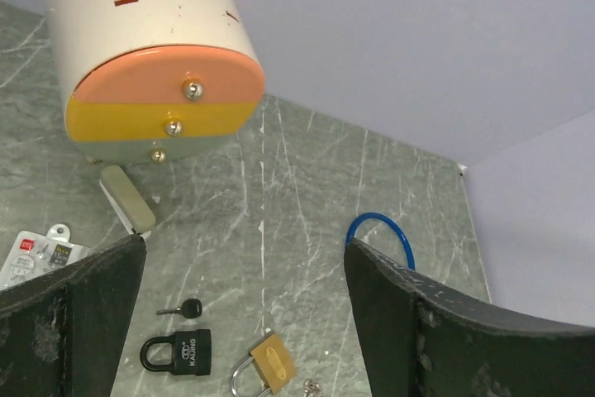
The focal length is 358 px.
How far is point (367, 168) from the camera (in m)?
0.78
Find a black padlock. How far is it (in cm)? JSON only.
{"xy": [177, 353], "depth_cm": 44.8}
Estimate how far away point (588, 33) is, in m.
0.60
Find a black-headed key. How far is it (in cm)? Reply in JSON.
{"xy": [182, 310], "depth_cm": 49.1}
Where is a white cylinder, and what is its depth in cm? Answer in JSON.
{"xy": [156, 75], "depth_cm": 34.5}
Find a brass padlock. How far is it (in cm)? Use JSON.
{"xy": [268, 366], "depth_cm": 50.5}
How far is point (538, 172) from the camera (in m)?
0.84
